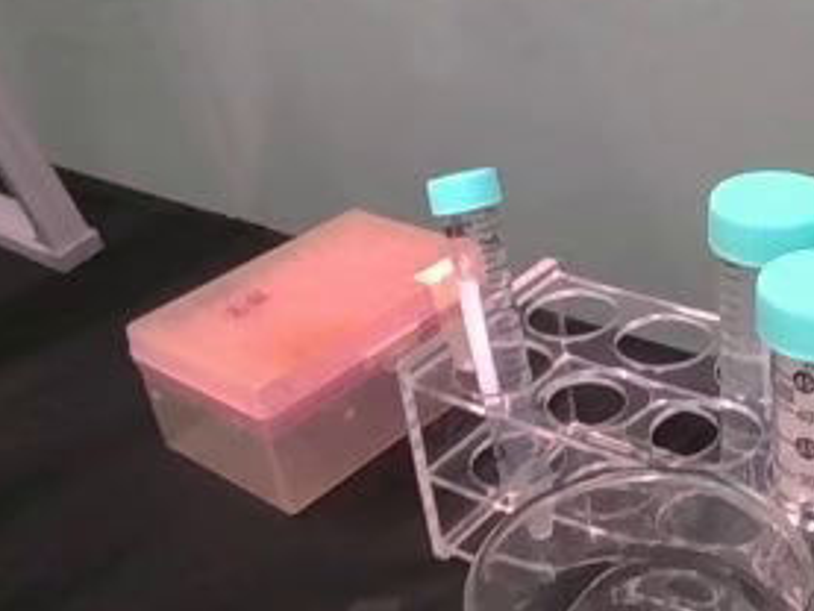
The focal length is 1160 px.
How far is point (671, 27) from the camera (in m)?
0.756
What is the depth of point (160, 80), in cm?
117.4
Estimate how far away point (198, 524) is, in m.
0.409
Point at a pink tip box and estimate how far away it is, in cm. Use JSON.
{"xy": [265, 368], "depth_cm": 39.4}
